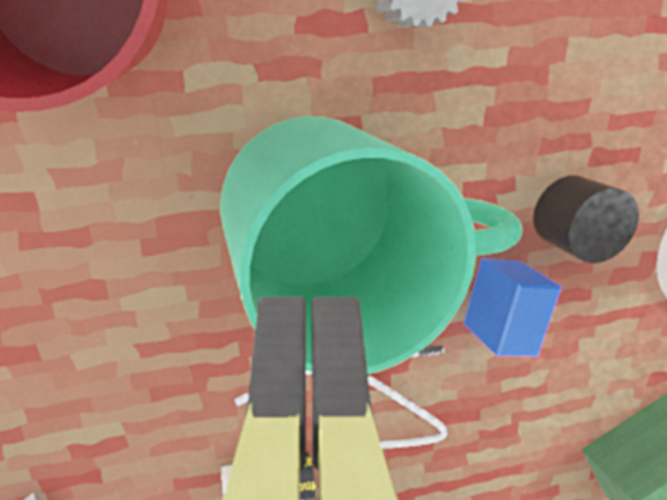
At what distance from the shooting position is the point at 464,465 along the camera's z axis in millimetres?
357

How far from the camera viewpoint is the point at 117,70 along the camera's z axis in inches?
5.09

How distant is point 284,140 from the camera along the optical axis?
21.6cm

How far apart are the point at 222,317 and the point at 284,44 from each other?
13.3 cm

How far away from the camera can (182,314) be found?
0.882 ft

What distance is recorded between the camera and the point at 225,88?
23.9cm

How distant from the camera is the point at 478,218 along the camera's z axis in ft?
0.82

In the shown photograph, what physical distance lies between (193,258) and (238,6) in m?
0.11

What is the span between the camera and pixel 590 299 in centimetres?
33.4

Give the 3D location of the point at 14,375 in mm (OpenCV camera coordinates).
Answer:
(-155, 61, 256)

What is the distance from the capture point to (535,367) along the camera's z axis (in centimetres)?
34.2

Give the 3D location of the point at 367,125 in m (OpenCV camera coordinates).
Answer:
(0.015, -0.059, 0.261)

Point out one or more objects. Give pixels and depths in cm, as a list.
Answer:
- mug [355, 232]: 27.4 cm
- cap [585, 218]: 27.5 cm
- block [511, 306]: 27.4 cm
